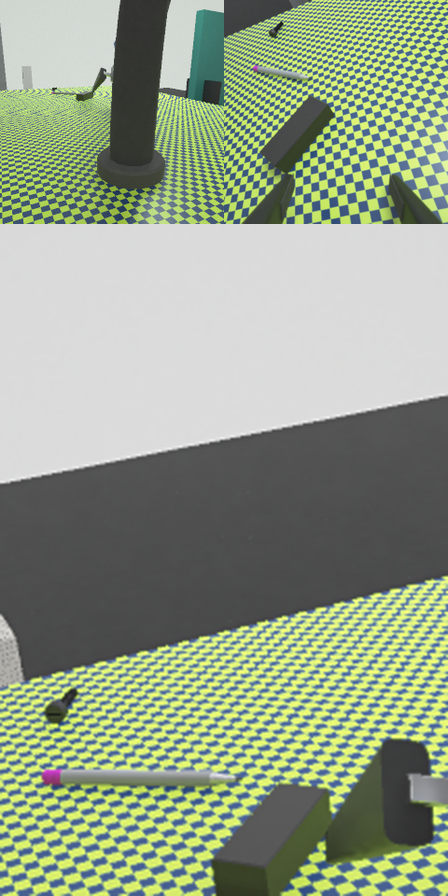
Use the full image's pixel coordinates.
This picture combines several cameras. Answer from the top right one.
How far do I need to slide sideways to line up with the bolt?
left by 12.7 centimeters
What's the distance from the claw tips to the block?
6.9 centimeters
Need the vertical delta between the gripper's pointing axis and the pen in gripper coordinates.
up by 7.5 centimeters
